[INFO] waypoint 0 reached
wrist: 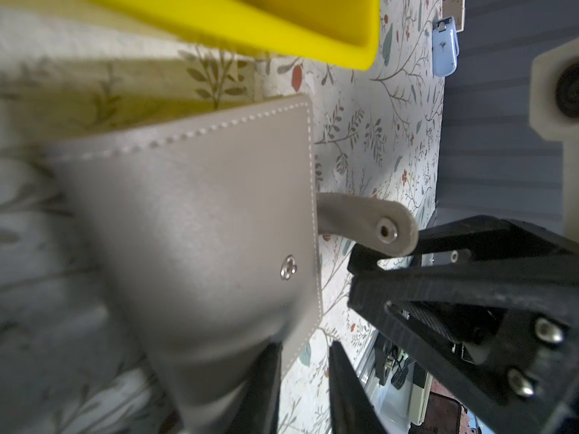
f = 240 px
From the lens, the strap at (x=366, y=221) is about 9.9cm away.
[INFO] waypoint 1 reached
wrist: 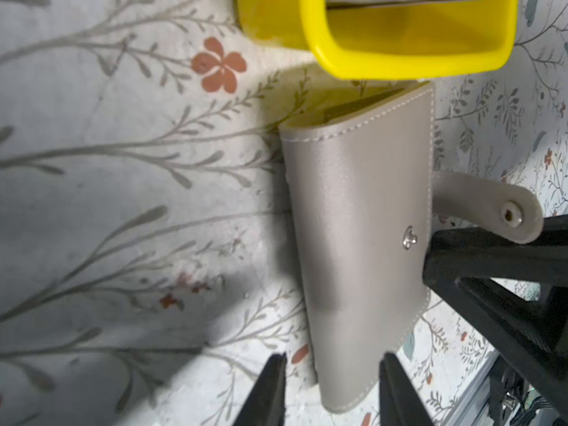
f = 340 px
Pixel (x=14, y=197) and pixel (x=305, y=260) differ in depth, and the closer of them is pixel (x=14, y=197).
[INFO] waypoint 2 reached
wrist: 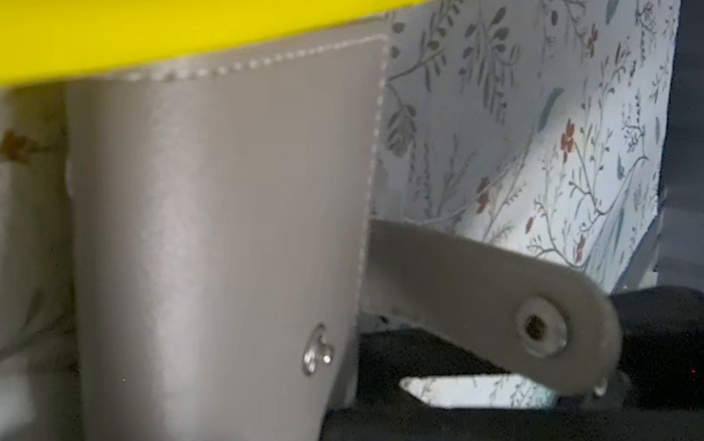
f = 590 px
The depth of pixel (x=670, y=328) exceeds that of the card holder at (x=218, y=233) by 7.7cm.
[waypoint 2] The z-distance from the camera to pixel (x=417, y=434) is 12.2cm.
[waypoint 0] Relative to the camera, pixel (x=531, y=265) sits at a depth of 8.0cm.
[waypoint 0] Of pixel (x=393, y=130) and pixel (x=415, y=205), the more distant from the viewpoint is pixel (x=415, y=205).
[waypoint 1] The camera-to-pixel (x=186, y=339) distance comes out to 10.6cm.
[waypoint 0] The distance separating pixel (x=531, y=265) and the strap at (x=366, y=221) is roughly 5.8cm.
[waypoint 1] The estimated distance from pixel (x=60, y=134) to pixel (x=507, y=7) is 13.3cm.
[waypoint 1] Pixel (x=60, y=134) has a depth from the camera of 7.8cm.
